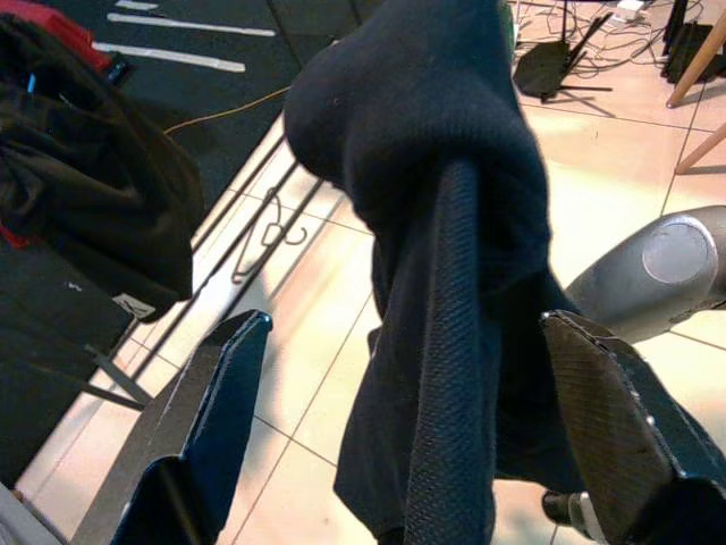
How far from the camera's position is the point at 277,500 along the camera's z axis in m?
0.893

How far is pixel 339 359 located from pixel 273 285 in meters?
0.260

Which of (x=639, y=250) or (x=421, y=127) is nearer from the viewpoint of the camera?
(x=421, y=127)

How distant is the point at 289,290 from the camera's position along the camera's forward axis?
1.091 m

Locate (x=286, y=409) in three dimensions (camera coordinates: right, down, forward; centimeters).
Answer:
(-17.0, 28.7, 96.7)

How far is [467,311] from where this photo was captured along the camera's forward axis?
91 mm

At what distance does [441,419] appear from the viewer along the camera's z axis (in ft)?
0.250

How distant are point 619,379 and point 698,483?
2.0 cm

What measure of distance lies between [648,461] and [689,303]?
326mm

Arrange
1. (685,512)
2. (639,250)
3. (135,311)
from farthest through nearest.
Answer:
(135,311) → (639,250) → (685,512)

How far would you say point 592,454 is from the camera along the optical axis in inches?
3.33

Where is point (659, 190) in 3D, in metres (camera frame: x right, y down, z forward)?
(0.652, -0.184, 1.017)

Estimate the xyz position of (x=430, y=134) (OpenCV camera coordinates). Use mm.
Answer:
(14, -30, 99)

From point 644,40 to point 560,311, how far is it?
4.754 feet

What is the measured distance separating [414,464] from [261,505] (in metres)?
0.954

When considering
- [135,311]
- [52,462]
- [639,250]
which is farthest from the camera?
[52,462]

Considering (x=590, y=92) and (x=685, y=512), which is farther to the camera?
(x=590, y=92)

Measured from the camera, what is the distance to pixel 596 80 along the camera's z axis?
119.0 centimetres

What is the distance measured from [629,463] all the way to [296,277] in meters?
1.051

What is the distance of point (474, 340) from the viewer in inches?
3.36

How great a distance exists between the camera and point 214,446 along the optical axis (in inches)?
2.96

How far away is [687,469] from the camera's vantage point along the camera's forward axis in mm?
64
